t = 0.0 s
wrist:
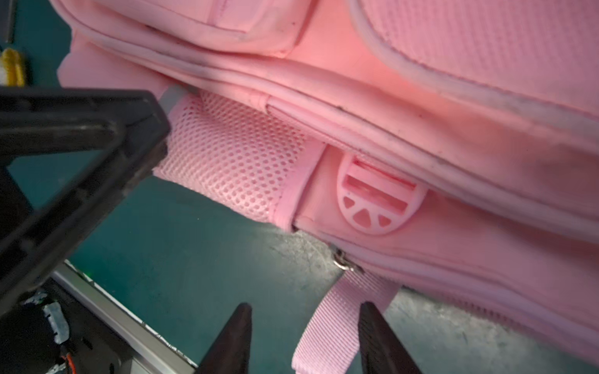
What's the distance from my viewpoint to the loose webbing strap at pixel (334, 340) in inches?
4.8 inches.
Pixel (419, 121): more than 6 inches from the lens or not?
No.
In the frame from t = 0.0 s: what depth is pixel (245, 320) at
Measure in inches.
3.4 inches.
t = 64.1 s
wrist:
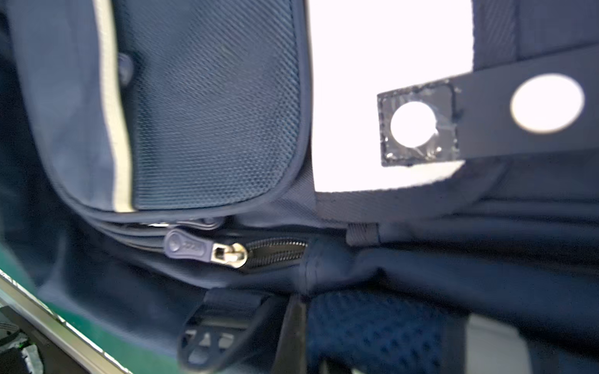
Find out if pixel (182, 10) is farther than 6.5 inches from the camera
No.
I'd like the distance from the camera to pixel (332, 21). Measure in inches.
3.1 inches.
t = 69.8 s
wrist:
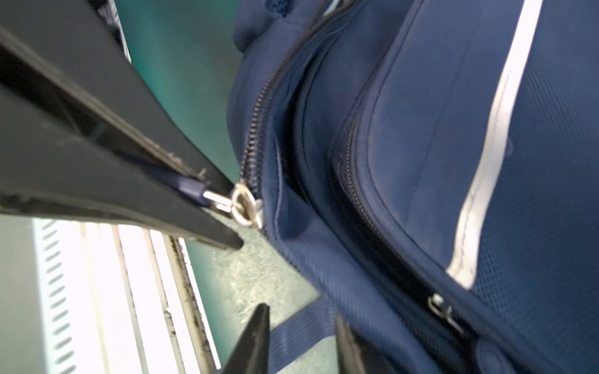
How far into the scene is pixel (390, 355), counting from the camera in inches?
2.9 inches.
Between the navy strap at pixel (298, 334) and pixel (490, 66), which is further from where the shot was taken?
The navy strap at pixel (298, 334).
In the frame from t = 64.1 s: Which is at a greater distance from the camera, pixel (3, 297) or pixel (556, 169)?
Pixel (3, 297).
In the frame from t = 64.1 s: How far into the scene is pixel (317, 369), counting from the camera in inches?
2.8 inches.
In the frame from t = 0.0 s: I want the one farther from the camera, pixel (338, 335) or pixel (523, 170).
Pixel (338, 335).
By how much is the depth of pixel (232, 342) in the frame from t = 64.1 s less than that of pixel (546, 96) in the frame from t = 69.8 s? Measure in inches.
1.0 inches.
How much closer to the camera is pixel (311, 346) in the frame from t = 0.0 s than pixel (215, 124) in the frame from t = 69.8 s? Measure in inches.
5.7 inches.
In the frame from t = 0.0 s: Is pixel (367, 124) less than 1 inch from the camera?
No.
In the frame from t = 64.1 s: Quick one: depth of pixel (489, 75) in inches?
2.5 inches.
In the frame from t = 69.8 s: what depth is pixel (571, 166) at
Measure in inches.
4.4 inches.
